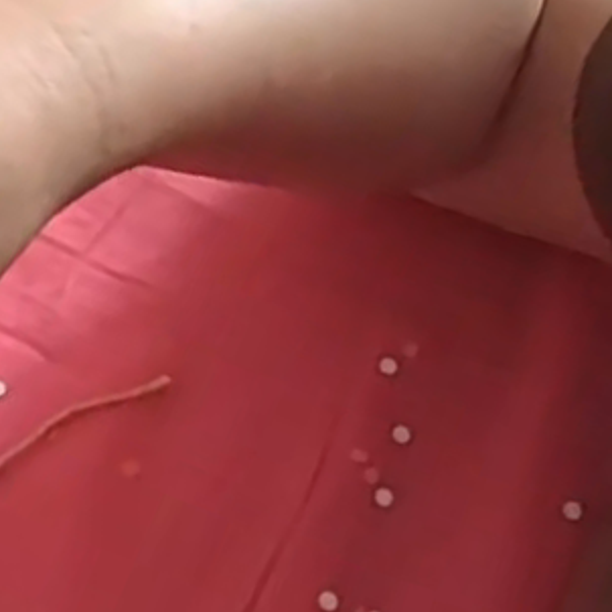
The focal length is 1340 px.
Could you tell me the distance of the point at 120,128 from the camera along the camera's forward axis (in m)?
0.245

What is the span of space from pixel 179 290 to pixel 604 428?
130mm

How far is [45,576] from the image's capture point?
1.218 feet

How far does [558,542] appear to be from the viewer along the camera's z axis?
0.384m

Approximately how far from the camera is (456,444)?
15.63 inches

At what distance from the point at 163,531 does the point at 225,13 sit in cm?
16.3

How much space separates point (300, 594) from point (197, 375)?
6.8cm

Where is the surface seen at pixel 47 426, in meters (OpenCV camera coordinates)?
(-0.074, 0.035, 0.386)

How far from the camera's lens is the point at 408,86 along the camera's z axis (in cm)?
33.0

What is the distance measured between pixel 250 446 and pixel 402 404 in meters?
0.046

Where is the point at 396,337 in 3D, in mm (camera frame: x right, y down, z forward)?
(27, 9, 407)

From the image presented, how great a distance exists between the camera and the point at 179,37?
0.848 ft

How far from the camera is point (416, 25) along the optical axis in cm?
32.3

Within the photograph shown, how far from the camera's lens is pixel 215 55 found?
0.867ft

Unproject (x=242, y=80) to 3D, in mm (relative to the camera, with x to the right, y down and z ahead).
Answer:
(-13, -47, 273)

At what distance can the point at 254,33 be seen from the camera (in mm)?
276

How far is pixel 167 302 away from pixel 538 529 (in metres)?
0.124
